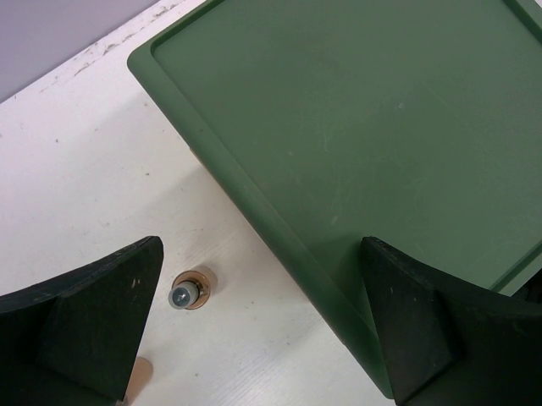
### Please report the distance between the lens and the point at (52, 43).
34.5 cm

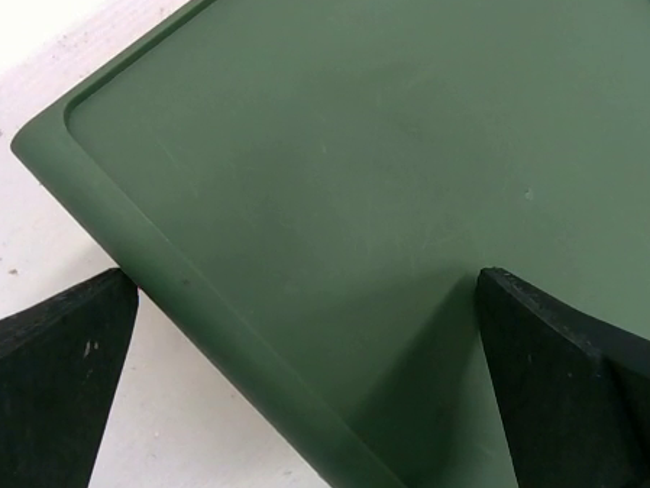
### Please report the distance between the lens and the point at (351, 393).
14.0 cm

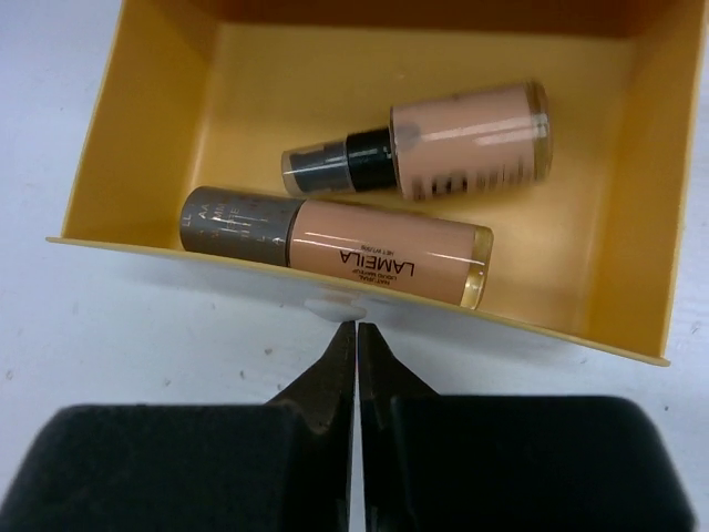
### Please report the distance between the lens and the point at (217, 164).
20.7 cm

